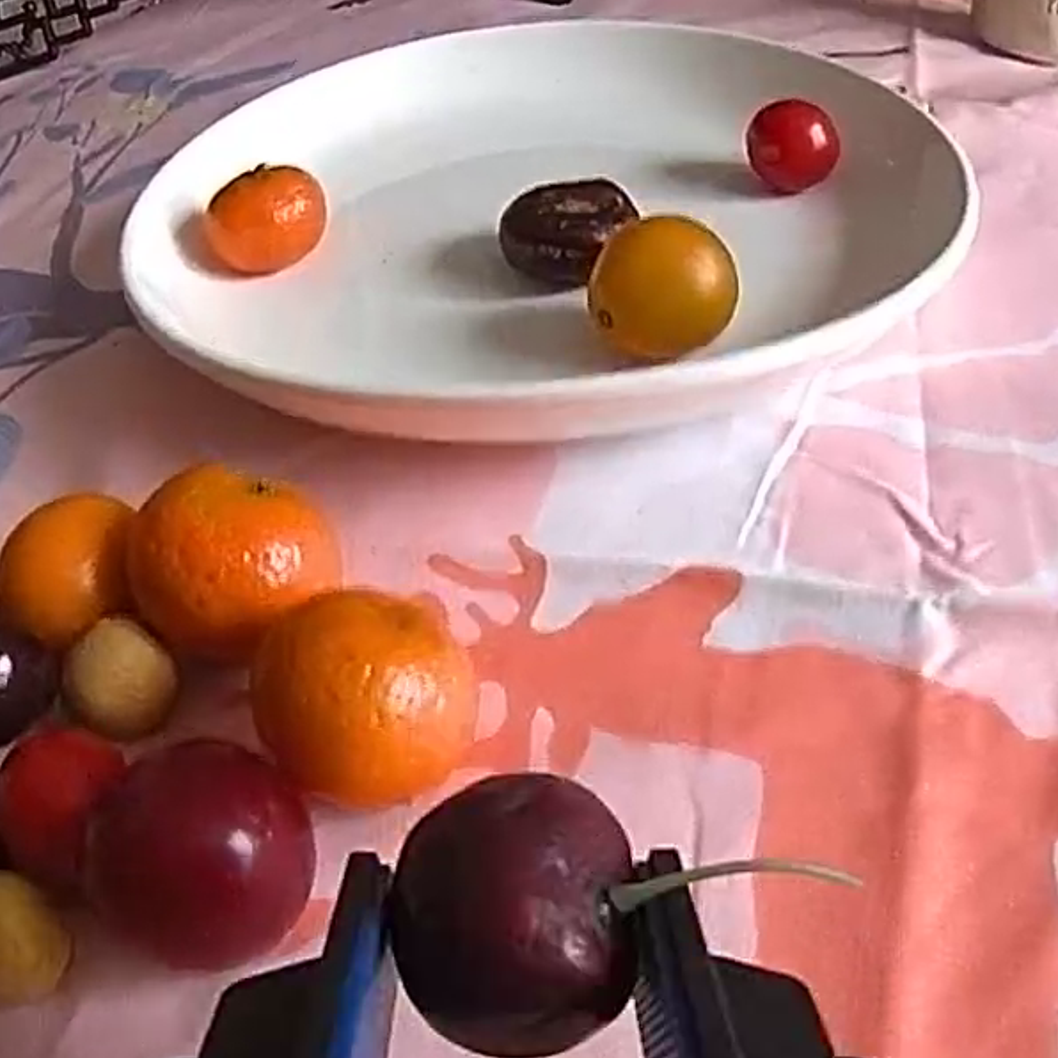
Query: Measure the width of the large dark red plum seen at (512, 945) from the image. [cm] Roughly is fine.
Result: ~2 centimeters
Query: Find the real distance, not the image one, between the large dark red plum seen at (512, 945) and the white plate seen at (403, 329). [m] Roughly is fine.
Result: ~0.23 meters
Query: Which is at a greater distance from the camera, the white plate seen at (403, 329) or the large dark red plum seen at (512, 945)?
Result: the white plate
